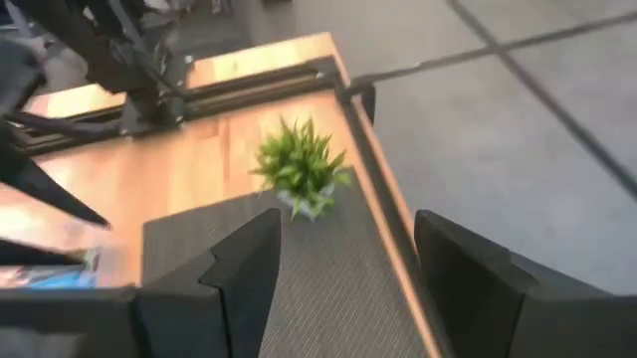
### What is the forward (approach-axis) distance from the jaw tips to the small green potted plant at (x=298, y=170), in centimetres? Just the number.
30.1

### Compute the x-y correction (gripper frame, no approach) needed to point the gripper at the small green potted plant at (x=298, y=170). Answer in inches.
left 1.5, then down 3.2

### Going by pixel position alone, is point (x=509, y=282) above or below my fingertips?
below

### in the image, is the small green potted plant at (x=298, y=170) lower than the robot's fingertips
no

